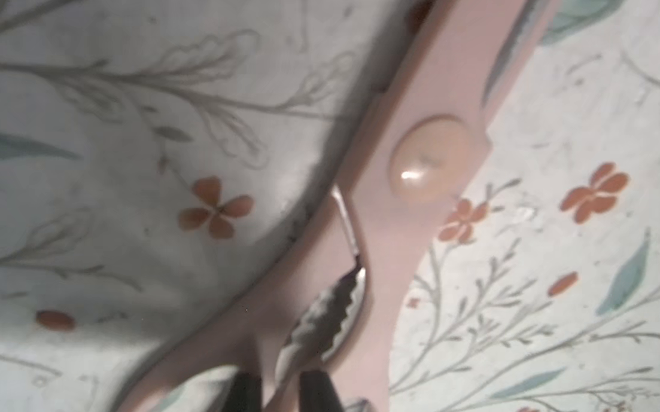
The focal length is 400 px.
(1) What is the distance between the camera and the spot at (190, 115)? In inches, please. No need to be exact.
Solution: 3
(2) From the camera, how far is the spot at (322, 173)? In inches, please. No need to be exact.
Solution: 3
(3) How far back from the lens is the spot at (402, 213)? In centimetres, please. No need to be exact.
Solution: 9
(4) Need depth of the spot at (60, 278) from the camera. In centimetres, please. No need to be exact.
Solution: 8
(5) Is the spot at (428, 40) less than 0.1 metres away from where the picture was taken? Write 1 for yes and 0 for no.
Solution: 1
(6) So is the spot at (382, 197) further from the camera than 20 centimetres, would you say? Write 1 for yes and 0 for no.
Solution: 0
